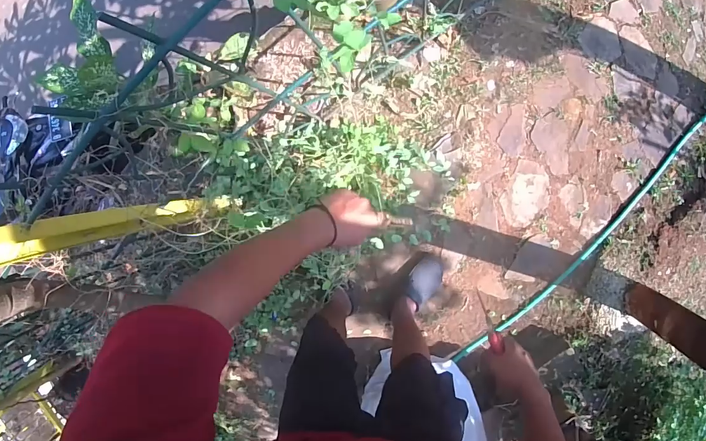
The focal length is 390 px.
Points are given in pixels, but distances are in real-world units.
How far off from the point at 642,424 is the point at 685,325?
0.797 m

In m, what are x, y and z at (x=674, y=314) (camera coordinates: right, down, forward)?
(0.938, 0.236, 0.815)

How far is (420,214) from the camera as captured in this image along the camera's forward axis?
1297 millimetres

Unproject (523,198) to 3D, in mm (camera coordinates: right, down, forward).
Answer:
(594, -85, 1269)

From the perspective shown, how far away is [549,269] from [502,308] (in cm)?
22.7

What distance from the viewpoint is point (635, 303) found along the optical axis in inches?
40.82

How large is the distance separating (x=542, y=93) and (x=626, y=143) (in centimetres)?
37.8

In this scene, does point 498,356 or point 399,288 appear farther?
point 399,288

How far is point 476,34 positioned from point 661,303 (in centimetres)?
104.4

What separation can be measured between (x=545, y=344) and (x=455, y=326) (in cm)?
36.7

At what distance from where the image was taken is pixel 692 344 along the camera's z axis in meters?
0.676

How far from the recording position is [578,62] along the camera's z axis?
116.2cm

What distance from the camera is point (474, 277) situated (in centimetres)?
132.1

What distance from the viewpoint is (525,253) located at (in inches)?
50.21

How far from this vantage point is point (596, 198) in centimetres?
120.1

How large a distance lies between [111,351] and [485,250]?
1.238m

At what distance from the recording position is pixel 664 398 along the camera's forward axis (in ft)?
3.759

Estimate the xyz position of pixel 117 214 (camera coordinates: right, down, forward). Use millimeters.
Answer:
(-509, -24, 739)

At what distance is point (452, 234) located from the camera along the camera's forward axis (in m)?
1.311
